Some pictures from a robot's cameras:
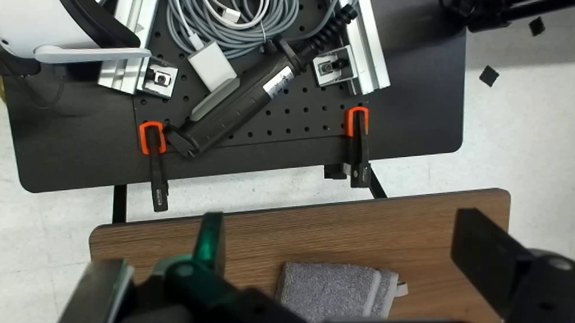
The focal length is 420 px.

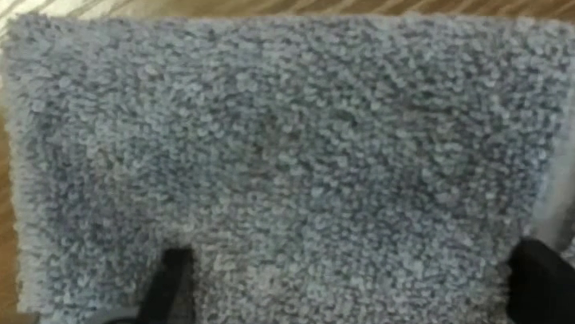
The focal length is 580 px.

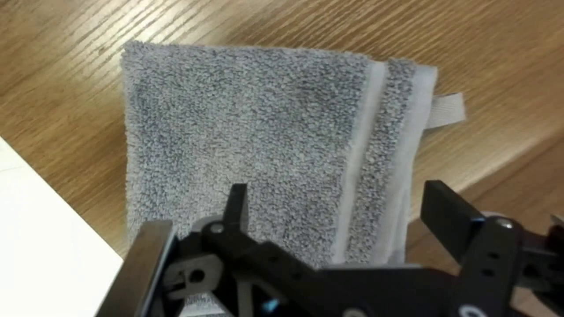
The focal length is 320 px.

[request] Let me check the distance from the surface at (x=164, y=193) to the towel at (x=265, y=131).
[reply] approximately 7.9 centimeters
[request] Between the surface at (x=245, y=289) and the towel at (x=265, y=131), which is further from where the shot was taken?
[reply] the towel at (x=265, y=131)
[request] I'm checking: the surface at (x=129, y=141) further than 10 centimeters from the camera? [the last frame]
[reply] yes
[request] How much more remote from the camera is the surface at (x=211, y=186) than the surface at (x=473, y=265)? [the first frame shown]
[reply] approximately 112.0 centimeters
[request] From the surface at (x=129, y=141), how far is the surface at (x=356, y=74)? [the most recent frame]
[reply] approximately 15.1 centimeters
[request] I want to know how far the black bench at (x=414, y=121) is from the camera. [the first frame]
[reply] approximately 61.4 centimeters
